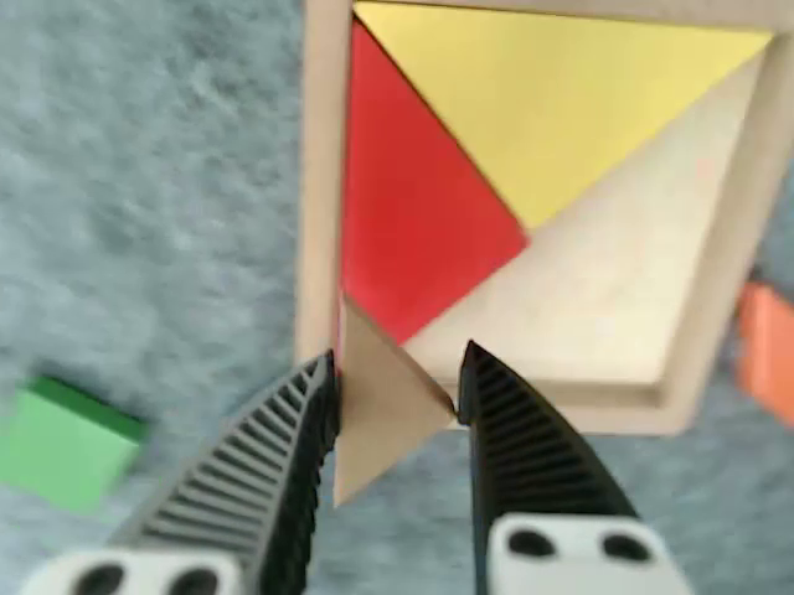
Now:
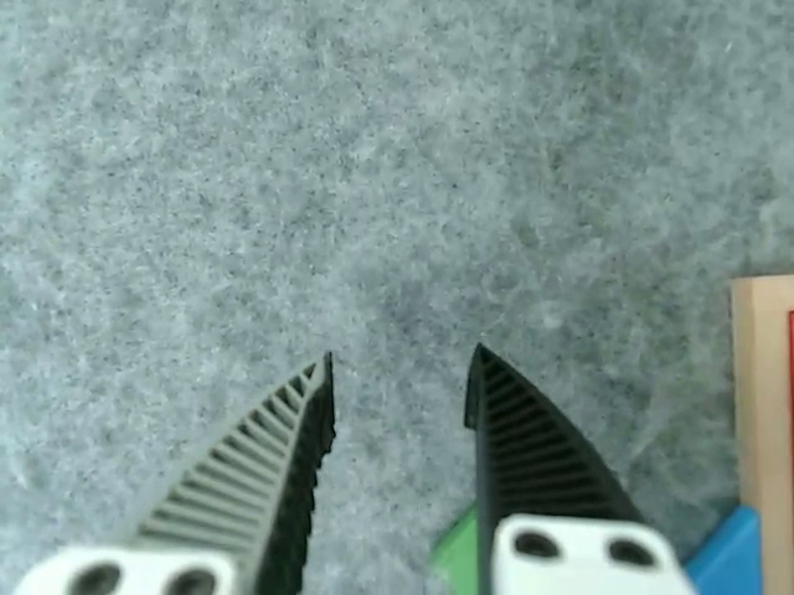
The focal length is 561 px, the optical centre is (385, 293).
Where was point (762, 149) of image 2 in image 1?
out of view
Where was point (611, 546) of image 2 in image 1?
on the gripper
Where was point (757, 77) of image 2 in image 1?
out of view
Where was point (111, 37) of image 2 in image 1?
out of view
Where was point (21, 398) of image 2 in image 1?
out of view
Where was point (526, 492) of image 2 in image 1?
on the gripper
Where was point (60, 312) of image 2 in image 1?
out of view
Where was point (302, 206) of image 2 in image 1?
out of view
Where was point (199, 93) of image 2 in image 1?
out of view
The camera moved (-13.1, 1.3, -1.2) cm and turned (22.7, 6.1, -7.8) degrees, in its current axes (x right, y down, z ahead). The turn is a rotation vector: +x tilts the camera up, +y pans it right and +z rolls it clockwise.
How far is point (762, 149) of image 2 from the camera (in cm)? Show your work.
Match in image 1: out of view, so can't triangulate
Depth by eye ≈ 14.6 cm
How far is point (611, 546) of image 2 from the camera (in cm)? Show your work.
Match in image 1: it moves with the camera, so can't triangulate
Depth by eye ≈ 7.4 cm
